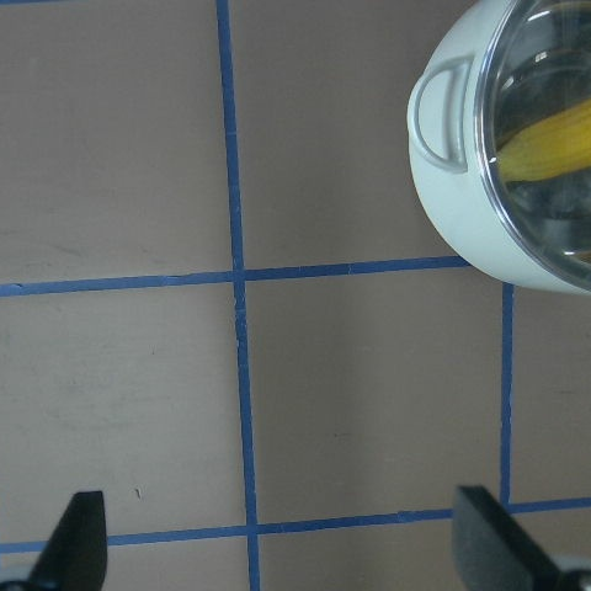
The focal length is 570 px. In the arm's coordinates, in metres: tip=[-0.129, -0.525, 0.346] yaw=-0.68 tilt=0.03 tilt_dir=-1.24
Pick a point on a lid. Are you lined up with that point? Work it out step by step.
Lid: at (548, 97)
Where the gripper would land: (232, 314)
Error right in the picture ≈ 0.250 m
Error up in the picture ≈ 0.176 m
Picture right, in the arm's axes = (cos(yaw), sin(yaw)) = (cos(-0.68), sin(-0.68)) = (0.778, -0.629)
Picture up, in the arm's axes = (-sin(yaw), cos(yaw)) = (0.629, 0.778)
Move = error right · picture right + error up · picture up = 0.250 · (0.778, -0.629) + 0.176 · (0.629, 0.778) = (0.305, -0.020) m
Target = tip + move = (-0.129, -0.525) + (0.305, -0.020) = (0.176, -0.545) m
Length of the move = √(0.305² + (-0.020)²) = 0.306 m
Lined up (within 0.02 m)? 0.306 ≥ 0.02, so no
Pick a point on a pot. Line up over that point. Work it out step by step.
Pot: at (515, 105)
Where the gripper would land: (232, 314)
Error right in the picture ≈ 0.223 m
Error up in the picture ≈ 0.170 m
Picture right, in the arm's axes = (cos(yaw), sin(yaw)) = (cos(-0.68), sin(-0.68)) = (0.778, -0.629)
Picture up, in the arm's axes = (-sin(yaw), cos(yaw)) = (0.629, 0.778)
Move = error right · picture right + error up · picture up = 0.223 · (0.778, -0.629) + 0.170 · (0.629, 0.778) = (0.280, -0.008) m
Target = tip + move = (-0.129, -0.525) + (0.280, -0.008) = (0.151, -0.533) m
Length of the move = √(0.280² + (-0.008)²) = 0.280 m
Lined up already (within 0.02 m)? 0.280 ≥ 0.02, so no
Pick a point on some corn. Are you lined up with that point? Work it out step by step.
Corn: at (578, 138)
Where the gripper would land: (232, 314)
Error right in the picture ≈ 0.247 m
Error up in the picture ≈ 0.138 m
Picture right, in the arm's axes = (cos(yaw), sin(yaw)) = (cos(-0.68), sin(-0.68)) = (0.778, -0.629)
Picture up, in the arm's axes = (-sin(yaw), cos(yaw)) = (0.629, 0.778)
Move = error right · picture right + error up · picture up = 0.247 · (0.778, -0.629) + 0.138 · (0.629, 0.778) = (0.279, -0.048) m
Target = tip + move = (-0.129, -0.525) + (0.279, -0.048) = (0.150, -0.573) m
Length of the move = √(0.279² + (-0.048)²) = 0.283 m
Lined up (within 0.02 m)? 0.283 ≥ 0.02, so no
